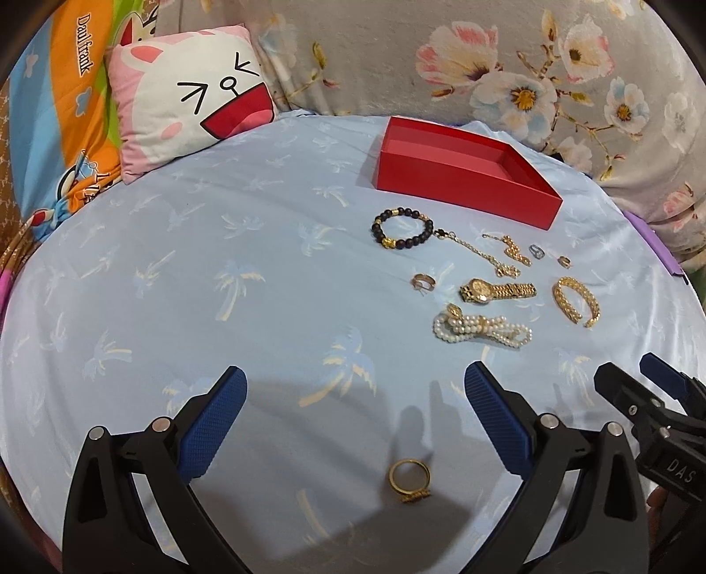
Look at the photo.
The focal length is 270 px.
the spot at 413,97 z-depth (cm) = 50.8
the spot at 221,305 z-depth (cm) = 17.1
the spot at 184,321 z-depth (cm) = 15.8
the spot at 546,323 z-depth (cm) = 17.8
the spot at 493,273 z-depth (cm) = 21.6
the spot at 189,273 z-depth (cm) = 18.9
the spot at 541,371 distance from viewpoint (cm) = 14.8
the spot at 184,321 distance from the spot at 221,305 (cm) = 3.0
